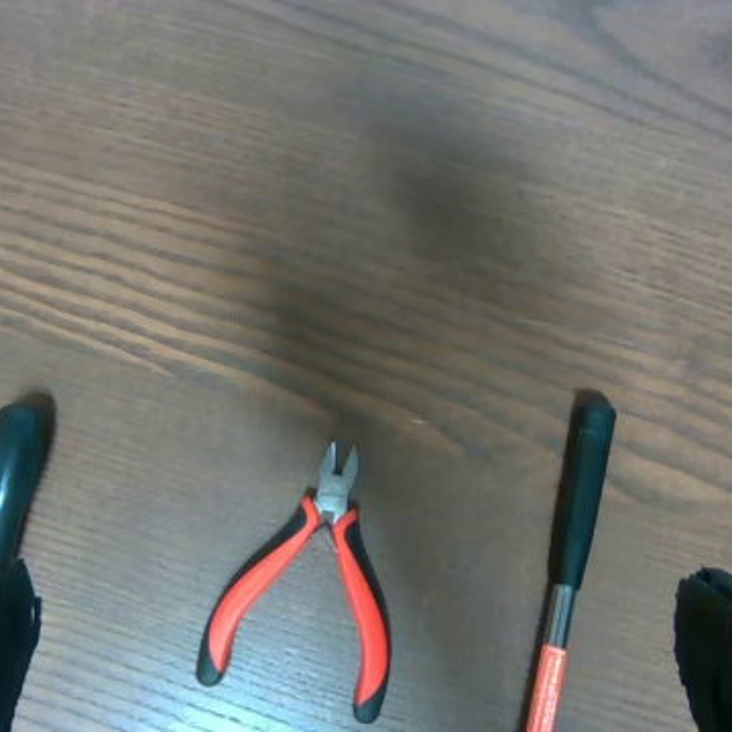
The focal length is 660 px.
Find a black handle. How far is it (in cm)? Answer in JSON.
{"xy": [594, 415], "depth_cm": 29.4}
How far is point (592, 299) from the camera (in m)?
0.316
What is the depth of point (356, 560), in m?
0.271
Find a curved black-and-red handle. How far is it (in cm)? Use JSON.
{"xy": [265, 566], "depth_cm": 26.9}
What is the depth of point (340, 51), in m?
0.343
